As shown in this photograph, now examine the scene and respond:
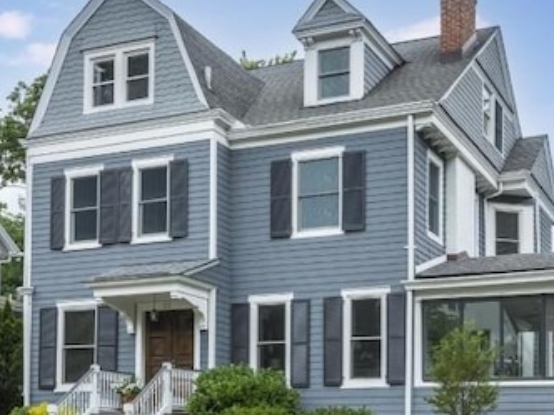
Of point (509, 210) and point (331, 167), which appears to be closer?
point (331, 167)

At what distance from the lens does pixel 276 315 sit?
20130 millimetres

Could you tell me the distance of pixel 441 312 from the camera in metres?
18.7

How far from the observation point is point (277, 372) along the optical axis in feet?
63.3

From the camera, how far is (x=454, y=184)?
20.8 meters

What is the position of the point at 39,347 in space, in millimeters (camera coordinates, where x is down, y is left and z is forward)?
(2976, 5039, 21778)

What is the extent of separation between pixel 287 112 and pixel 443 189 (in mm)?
3576

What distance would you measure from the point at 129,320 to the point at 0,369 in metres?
4.92

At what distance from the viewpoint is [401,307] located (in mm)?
18799

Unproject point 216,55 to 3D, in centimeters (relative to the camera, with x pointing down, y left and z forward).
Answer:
(-345, 138, 2354)

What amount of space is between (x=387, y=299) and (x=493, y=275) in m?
2.08

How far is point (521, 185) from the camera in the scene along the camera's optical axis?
76.0 ft

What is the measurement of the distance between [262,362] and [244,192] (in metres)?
3.46

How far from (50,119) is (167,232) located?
3.98 metres

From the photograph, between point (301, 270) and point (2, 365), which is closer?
point (301, 270)

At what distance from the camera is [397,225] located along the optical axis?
19.0 meters

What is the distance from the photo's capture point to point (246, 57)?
4128cm

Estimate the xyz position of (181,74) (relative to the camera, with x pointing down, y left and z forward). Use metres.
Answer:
(-2.71, 1.95, 21.03)

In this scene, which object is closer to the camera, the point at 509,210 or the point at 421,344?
the point at 421,344

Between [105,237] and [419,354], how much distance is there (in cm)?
704

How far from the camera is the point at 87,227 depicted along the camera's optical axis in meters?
21.8
